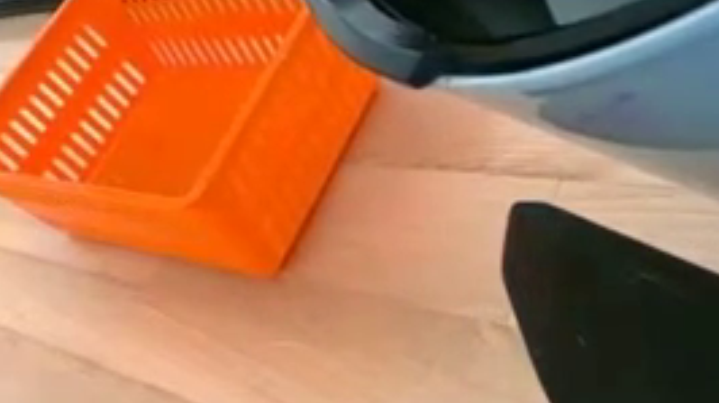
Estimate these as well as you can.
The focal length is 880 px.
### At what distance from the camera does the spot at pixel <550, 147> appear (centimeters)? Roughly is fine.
27 cm.

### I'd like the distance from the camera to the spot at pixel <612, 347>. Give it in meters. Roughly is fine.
Roughly 0.09 m from the viewpoint.

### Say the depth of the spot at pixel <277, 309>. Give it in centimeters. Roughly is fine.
Around 28 cm.

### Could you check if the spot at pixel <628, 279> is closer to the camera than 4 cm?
No

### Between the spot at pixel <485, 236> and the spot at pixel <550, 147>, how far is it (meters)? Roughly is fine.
They're about 0.03 m apart.

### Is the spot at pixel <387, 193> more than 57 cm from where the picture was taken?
No

